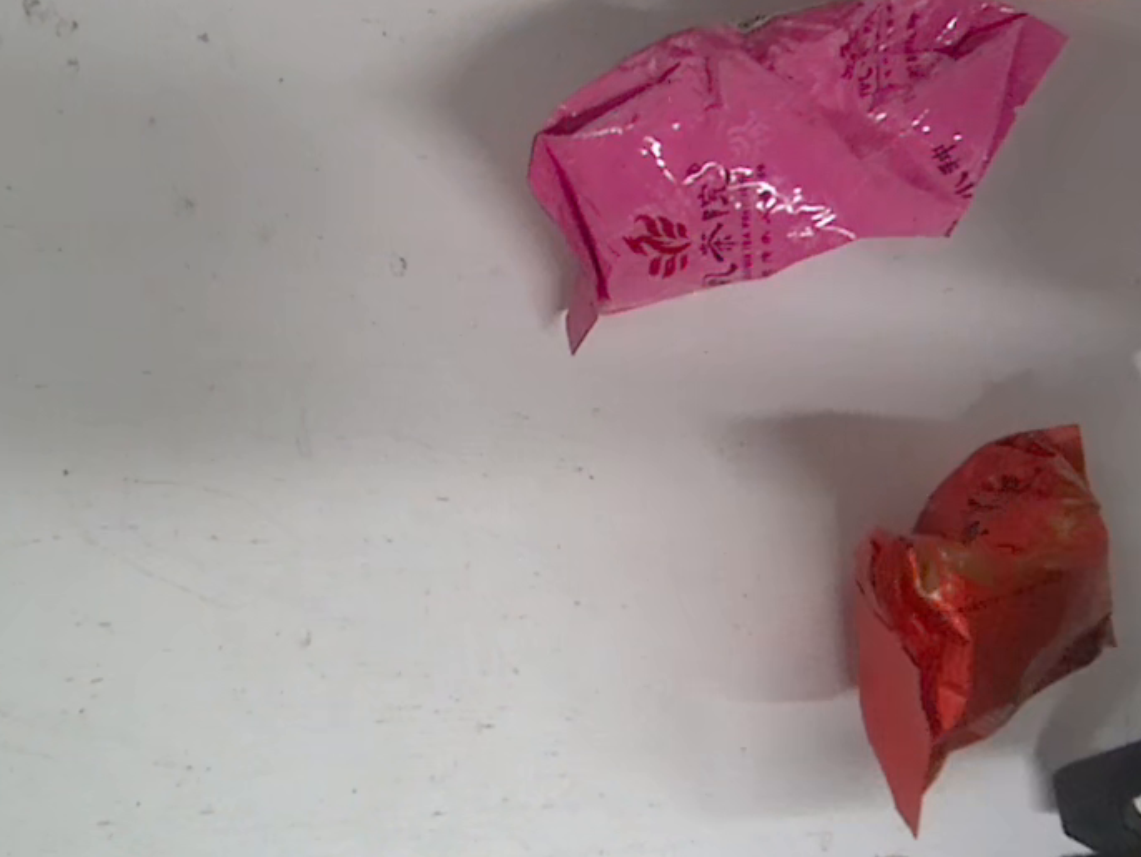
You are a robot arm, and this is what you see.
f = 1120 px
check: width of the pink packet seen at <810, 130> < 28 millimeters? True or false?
false
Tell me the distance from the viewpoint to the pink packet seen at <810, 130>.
226 millimeters
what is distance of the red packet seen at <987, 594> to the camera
226 millimeters
